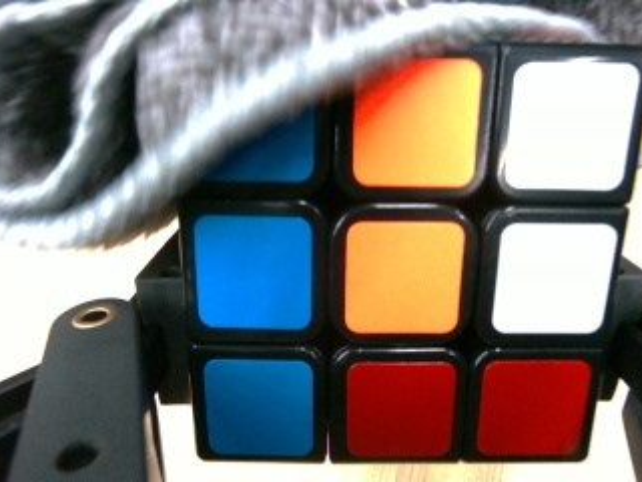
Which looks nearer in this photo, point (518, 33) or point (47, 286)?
point (518, 33)

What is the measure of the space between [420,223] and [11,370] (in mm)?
239

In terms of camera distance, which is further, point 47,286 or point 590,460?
point 47,286

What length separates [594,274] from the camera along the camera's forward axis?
0.067 meters

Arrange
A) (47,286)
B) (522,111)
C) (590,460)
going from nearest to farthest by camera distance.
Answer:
(522,111)
(590,460)
(47,286)

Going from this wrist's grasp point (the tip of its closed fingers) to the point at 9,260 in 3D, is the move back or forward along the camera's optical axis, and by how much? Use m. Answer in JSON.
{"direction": "forward", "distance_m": 0.146}

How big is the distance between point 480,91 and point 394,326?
1.48 inches

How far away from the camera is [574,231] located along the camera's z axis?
0.065 meters

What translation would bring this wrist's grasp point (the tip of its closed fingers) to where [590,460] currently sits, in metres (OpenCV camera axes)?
(0.077, 0.074, 0.033)

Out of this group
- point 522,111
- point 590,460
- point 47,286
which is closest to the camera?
point 522,111

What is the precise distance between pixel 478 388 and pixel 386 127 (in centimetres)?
4.5

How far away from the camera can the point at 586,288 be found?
67 mm

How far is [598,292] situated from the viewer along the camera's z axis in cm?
6.7

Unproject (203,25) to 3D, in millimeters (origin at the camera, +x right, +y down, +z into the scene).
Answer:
(-18, -34, 69)

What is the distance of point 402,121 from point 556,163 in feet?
0.078

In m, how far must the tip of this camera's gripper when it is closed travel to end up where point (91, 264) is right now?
0.190

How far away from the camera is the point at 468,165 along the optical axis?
6.3 cm

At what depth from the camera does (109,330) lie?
6.8cm

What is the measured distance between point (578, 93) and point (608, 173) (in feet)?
0.043

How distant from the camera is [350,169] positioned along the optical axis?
6.5cm

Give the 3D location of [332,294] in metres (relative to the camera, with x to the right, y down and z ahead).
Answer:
(0.002, 0.008, 0.069)

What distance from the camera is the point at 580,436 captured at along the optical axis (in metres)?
0.071

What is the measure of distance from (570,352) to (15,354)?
25.3 centimetres

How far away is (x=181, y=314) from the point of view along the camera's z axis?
7.6 cm

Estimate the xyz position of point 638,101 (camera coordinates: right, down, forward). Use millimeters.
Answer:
(46, -20, 60)

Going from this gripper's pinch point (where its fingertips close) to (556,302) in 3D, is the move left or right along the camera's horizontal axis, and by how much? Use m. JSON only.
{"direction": "right", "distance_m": 0.022}

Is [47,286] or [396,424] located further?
[47,286]
